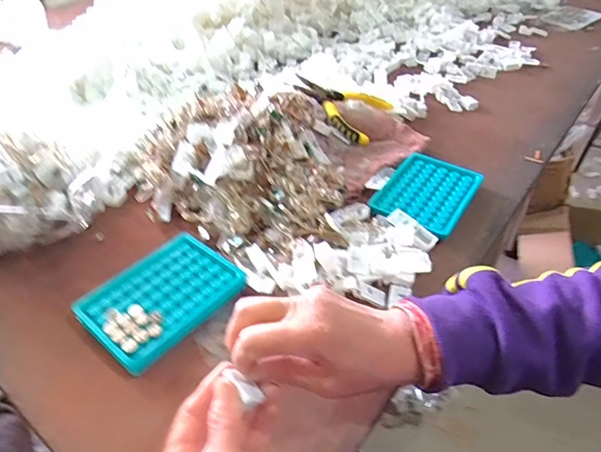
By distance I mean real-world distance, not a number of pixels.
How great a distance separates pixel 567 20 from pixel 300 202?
3.052 feet

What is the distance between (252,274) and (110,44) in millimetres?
600

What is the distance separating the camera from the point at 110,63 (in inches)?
30.17

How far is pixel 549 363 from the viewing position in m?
0.306

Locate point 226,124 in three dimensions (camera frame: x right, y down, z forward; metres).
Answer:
(-0.092, -0.127, 0.562)

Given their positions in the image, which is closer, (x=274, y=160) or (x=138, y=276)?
(x=138, y=276)

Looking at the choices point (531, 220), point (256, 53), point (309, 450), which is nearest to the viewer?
point (309, 450)

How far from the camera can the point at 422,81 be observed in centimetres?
76.5

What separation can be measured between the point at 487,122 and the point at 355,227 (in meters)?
0.335

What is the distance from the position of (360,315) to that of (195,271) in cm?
20.5

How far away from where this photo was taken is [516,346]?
30.4 centimetres

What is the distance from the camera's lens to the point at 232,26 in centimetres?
86.2

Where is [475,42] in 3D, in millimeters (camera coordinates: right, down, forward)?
(347, -363, 892)

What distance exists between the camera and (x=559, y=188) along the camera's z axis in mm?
1394

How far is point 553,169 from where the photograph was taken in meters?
1.340

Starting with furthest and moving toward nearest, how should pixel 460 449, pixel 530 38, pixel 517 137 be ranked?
pixel 460 449 > pixel 530 38 > pixel 517 137

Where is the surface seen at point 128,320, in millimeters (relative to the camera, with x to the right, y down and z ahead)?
(-151, 83, 395)

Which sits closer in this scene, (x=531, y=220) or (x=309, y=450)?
(x=309, y=450)

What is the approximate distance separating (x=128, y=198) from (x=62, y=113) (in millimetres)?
274

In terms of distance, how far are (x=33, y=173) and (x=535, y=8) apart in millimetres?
1155

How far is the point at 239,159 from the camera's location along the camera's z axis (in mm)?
513

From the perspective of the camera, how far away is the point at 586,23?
1012 mm

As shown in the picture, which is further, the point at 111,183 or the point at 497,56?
the point at 497,56
